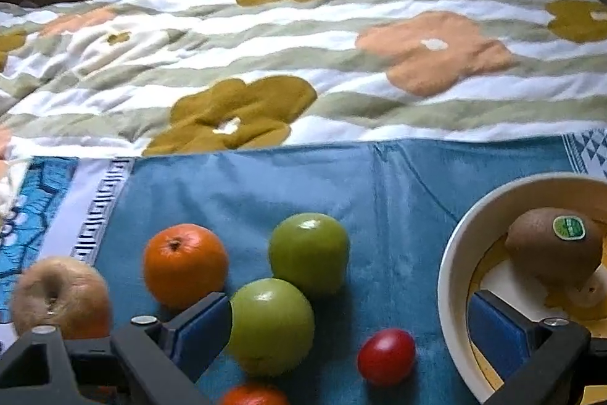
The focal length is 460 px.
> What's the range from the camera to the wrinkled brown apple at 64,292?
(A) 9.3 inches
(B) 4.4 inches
(A)
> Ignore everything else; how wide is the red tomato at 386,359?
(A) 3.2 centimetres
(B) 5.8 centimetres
(A)
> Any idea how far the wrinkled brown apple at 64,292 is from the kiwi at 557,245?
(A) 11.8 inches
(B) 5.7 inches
(A)
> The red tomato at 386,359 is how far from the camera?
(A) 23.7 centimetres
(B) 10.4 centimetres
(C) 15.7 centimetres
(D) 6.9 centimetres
(A)
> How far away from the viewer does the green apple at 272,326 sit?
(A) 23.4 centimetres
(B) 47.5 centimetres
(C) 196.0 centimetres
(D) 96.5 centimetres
(A)
